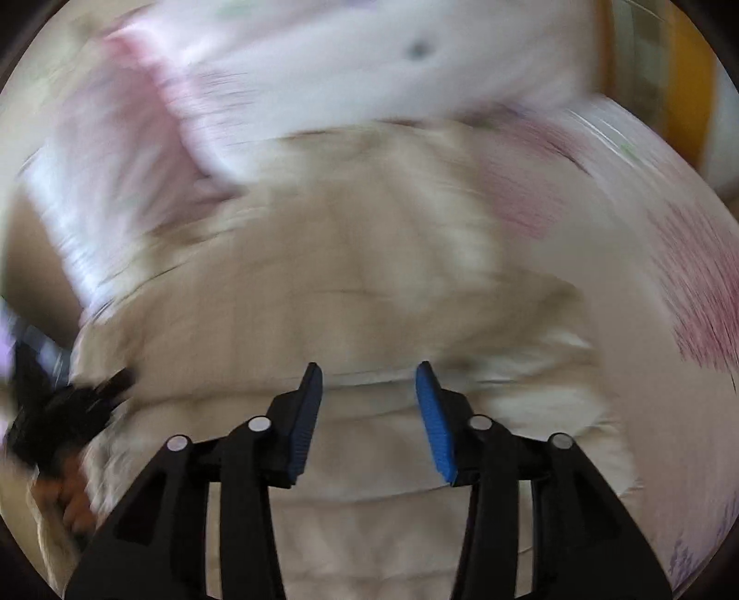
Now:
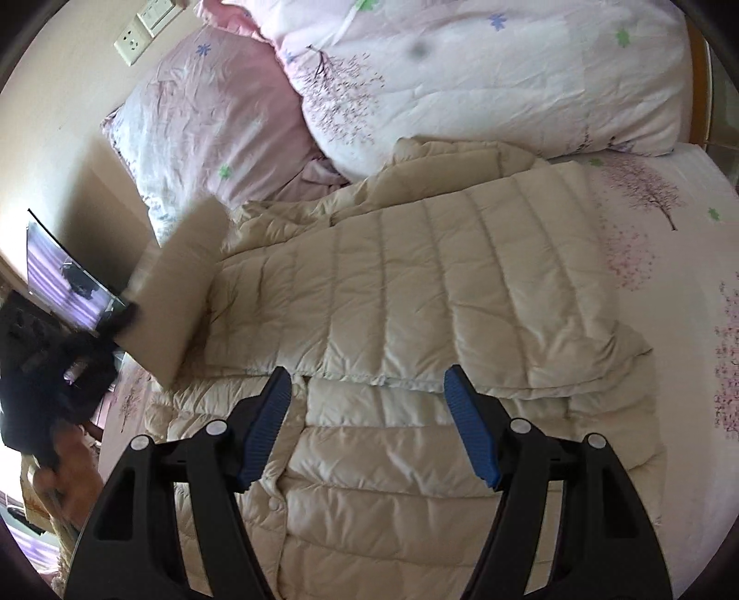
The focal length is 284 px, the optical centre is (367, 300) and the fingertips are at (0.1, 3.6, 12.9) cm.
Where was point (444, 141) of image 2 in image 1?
[320, 132]
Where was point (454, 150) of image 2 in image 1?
[321, 141]
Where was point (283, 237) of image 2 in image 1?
[181, 260]
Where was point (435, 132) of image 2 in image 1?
[320, 124]
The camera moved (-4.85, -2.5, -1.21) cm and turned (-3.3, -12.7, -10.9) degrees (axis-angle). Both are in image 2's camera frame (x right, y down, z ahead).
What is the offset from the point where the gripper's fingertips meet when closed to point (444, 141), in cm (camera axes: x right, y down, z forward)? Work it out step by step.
Same point in image 1: (320, 132)
Lens distortion: too large to triangulate
Estimated depth ≈ 25.9 cm
Right of the camera ≈ 8.2 cm
Down from the camera ≈ -16.9 cm
Offset = (right, down, depth) − fingertips = (8.2, -16.9, 25.9) − (0.1, 3.6, 12.9) = (8.1, -20.5, 13.0) cm
Is that point where the fingertips would close? no
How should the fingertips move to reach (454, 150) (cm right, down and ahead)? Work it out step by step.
Same point in image 1: (321, 141)
Lens distortion: too large to triangulate
Estimated depth ≈ 24.9 cm
Right of the camera ≈ 8.8 cm
Down from the camera ≈ -15.1 cm
Offset = (right, down, depth) − fingertips = (8.8, -15.1, 24.9) − (0.1, 3.6, 12.9) = (8.7, -18.7, 12.0) cm
Is that point where the fingertips would close? no
